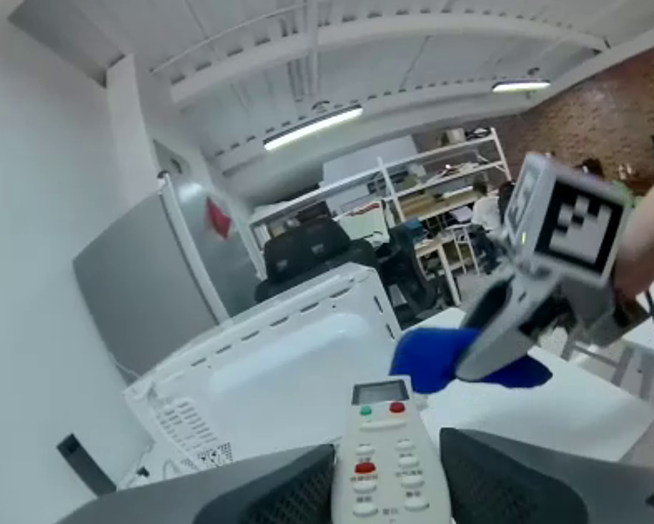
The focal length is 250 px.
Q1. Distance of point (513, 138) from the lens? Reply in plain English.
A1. The camera's distance to point (513, 138) comes out to 4.13 metres.

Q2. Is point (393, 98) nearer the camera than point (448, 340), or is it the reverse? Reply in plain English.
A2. Comparing point (393, 98) with point (448, 340), the nearer to the camera is point (448, 340).

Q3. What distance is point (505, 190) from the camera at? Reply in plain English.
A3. In camera coordinates, point (505, 190) has a depth of 2.24 metres.

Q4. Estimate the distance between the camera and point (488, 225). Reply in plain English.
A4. The scene depth at point (488, 225) is 2.52 metres.

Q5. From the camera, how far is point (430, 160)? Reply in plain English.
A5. The distance between the lens and point (430, 160) is 3.61 metres.

